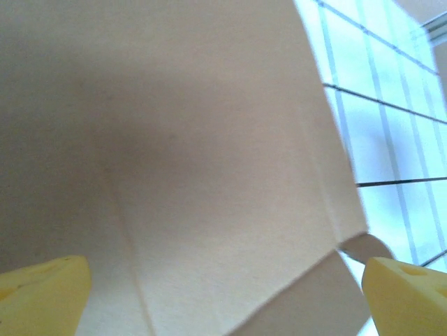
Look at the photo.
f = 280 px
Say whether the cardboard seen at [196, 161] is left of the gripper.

Yes

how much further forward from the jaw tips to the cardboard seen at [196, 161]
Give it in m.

0.078 metres

